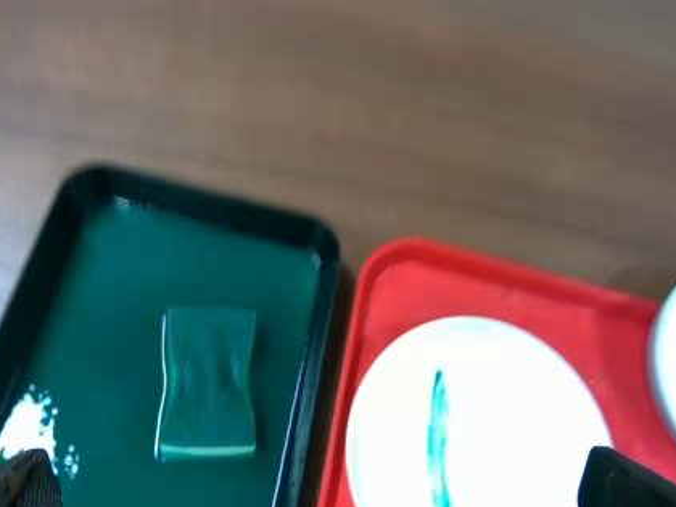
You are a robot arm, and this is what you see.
distance camera to the sponge: 0.31 metres
tool tip to the red tray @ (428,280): 0.32 metres
the sponge lateral position vs fingertips: 0.07 metres to the left
